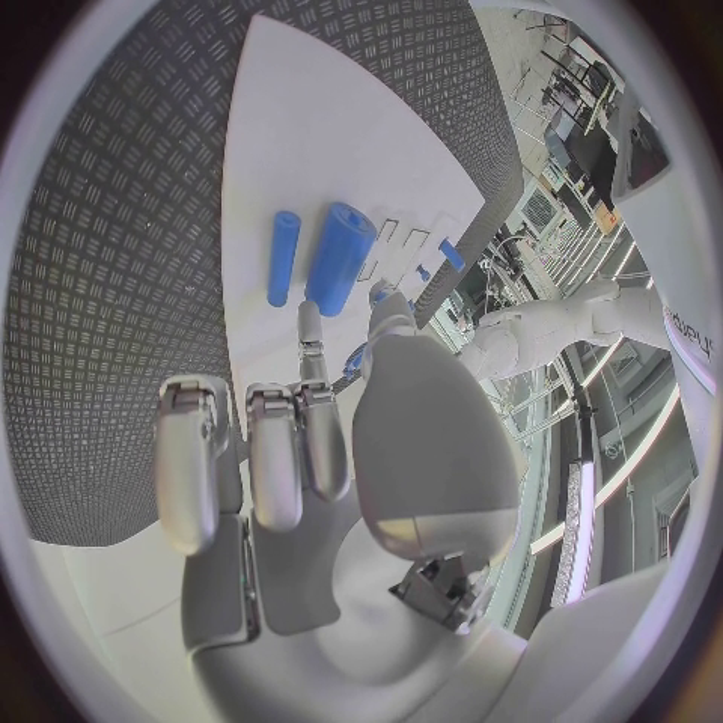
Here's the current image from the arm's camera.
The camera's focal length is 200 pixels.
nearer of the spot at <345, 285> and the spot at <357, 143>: The spot at <357, 143>
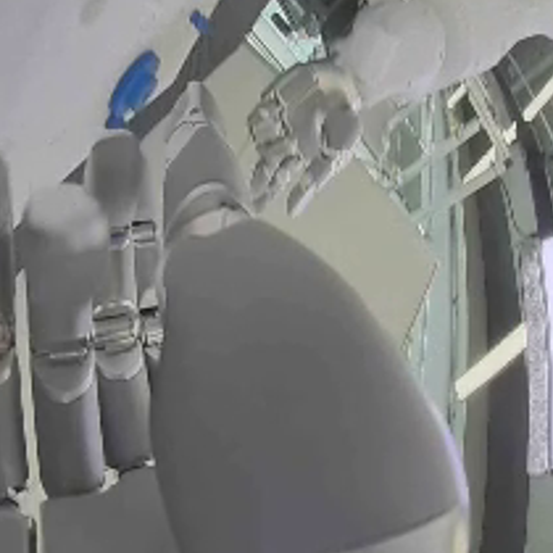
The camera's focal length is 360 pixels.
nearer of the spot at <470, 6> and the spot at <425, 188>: The spot at <470, 6>
